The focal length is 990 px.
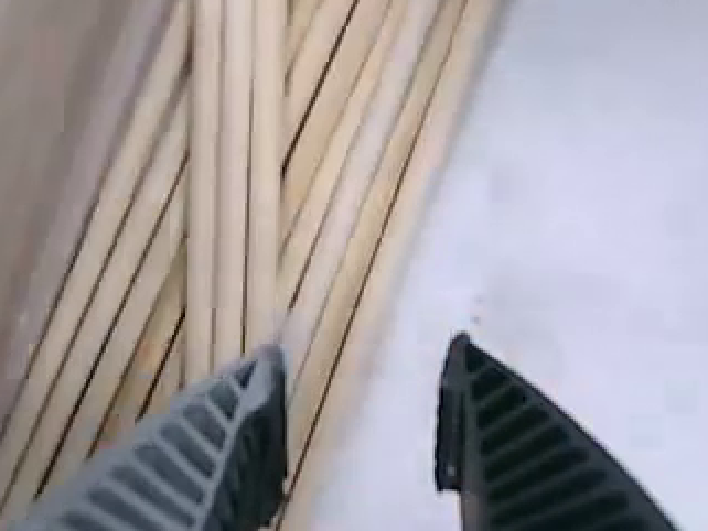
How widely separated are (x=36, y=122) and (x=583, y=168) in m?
0.097

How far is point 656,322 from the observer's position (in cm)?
18.5

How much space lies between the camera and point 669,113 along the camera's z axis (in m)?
0.178

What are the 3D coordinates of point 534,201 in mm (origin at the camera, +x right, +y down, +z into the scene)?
(34, -12, 185)

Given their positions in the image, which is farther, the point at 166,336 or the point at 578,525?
the point at 166,336

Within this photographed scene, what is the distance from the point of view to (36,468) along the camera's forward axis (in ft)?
0.685

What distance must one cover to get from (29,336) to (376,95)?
0.281ft

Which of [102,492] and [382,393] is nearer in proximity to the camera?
[102,492]

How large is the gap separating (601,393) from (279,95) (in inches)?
3.24

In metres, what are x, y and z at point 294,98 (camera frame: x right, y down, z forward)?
(-0.011, -0.031, 0.184)

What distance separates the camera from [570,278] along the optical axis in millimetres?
186

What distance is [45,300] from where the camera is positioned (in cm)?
20.1

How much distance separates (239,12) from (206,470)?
10.0cm

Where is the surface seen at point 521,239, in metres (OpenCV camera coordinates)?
(0.031, -0.005, 0.187)

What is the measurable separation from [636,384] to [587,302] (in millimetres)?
18

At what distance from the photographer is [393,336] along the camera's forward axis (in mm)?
194

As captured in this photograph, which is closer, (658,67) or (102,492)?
(102,492)

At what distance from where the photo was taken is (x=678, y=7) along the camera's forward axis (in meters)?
0.174

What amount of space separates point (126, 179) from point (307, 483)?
0.071 meters

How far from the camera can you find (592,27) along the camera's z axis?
6.99 inches

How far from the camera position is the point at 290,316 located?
0.195 m
